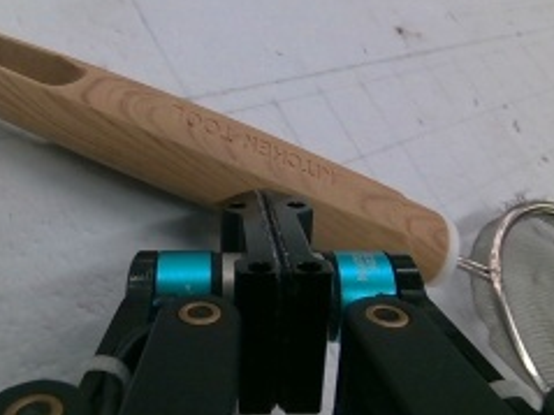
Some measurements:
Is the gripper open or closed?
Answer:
Closed
Tell me the distance between the camera and the spot at [397, 33]. (in centimetres)
Answer:
19.7 cm
depth check: the spot at [425, 256] vs the spot at [518, 286], which is farther
Answer:
The spot at [518, 286]
Estimate, in the real 3D scene, the distance from the wooden handle at [163, 140] to the spot at [494, 328]. (in centimetres)
Answer:
9.2 cm
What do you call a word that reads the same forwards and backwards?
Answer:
A palindrome
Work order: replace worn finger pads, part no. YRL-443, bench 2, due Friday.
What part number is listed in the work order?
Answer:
YRL-443
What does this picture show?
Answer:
A black robot gripper with bright blue parts is in front of a wooden-handled mesh strainer lying on a white surface with faint grid lines.
Taking the wooden handle at [163, 140] as the closer one, how much farther is the spot at [126, 40] in centimetres?
Answer:
2.3 cm
